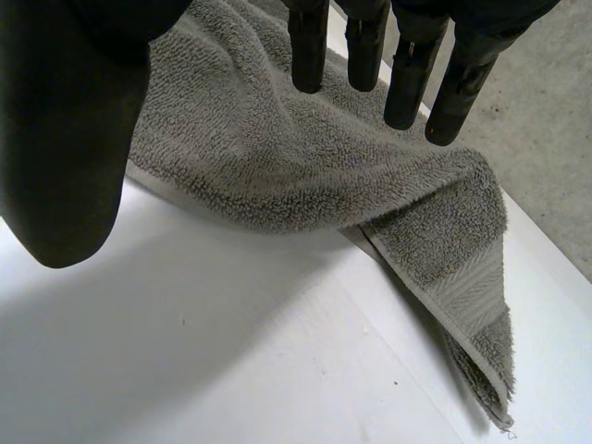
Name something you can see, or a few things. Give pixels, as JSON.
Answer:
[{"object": "towel", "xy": [277, 156]}]

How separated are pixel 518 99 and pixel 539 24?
4.32 inches

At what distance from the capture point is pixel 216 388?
0.481 feet

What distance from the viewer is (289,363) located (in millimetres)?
169

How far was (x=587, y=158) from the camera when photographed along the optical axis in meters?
0.56

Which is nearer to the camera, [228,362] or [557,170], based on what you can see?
[228,362]

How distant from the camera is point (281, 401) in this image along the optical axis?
157 millimetres

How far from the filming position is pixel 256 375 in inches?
6.22

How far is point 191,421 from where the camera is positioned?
5.34 inches

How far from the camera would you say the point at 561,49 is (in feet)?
1.79

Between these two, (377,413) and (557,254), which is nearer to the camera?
(377,413)

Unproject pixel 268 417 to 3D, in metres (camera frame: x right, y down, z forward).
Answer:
(-0.010, 0.083, 0.151)

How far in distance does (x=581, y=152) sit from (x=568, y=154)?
0.053 feet

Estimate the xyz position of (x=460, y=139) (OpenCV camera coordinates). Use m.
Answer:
(0.304, -0.145, 0.659)

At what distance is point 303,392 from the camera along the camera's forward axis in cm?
16.5

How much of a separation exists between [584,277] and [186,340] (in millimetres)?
694

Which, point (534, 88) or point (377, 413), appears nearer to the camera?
point (377, 413)

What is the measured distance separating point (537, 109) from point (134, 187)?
0.64 metres
